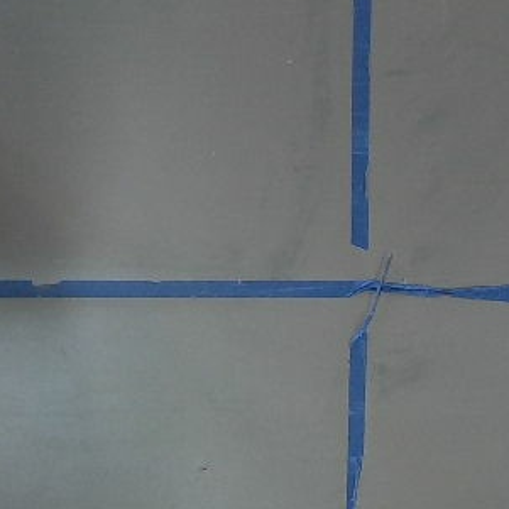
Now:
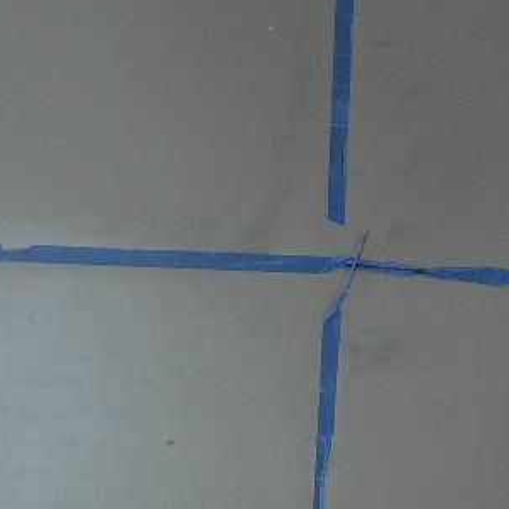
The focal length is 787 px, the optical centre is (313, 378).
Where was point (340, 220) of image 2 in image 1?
[364, 245]
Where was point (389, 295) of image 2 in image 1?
[414, 316]
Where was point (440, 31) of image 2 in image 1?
[455, 57]
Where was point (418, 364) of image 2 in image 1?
[445, 383]
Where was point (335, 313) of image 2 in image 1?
[362, 336]
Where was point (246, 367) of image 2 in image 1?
[275, 392]
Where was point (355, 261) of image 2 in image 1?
[380, 284]
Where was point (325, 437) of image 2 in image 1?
[355, 458]
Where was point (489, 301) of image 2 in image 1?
out of view
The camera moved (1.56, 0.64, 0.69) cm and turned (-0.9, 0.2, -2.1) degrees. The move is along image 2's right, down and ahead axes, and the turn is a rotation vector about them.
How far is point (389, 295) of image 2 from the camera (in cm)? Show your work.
Match in image 1: (414, 316)
Lens distortion: small
With the camera's turn undone = (414, 316) rotated by (0.9, -0.2, 2.1) degrees = (414, 307)
Disparity in x = 414 − 389 = 25 px
Pixels from centre = 414 − 313 = 101 px
Depth = (focal length × move right − pixels from centre × move ahead) / disparity = (787 × 1.56 − 101 × 0.69) / 25 = (1227.72 − 69.69) / 25 = 1158.03 / 25 = 46.3 cm
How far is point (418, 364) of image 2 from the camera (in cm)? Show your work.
Match in image 1: (445, 383)
Lens distortion: small
With the camera's turn undone = (445, 383) rotated by (0.9, -0.2, 2.1) degrees = (442, 375)
Disparity in x = 442 − 418 = 24 px
Pixels from centre = 442 − 313 = 129 px
Depth = (focal length × move right − pixels from centre × move ahead) / disparity = (787 × 1.56 − 129 × 0.69) / 24 = (1227.72 − 89.01) / 24 = 1138.71 / 24 = 47.4 cm
